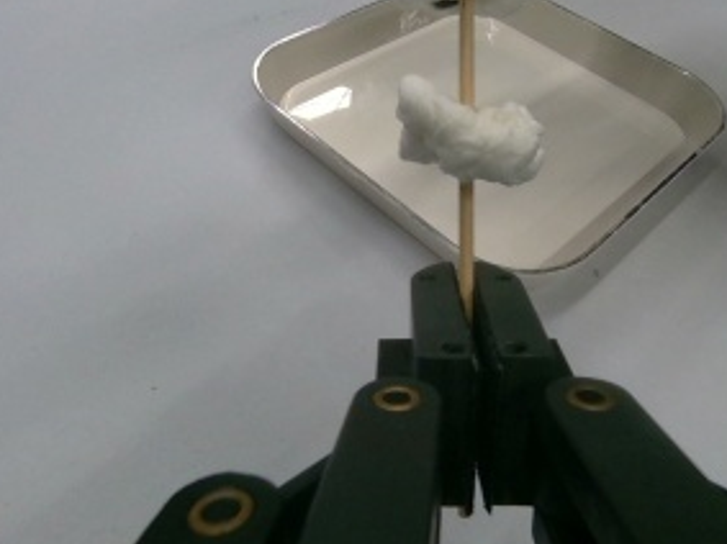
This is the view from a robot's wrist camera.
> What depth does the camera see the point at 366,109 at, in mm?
That's 233 millimeters.
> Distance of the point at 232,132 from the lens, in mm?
Roughly 224 millimeters.
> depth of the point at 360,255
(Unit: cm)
18.8 centimeters or so.
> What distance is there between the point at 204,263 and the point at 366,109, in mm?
It's about 97 millimeters.
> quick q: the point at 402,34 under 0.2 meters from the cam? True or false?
false
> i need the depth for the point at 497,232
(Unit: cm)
I'd say 19.3 centimeters.
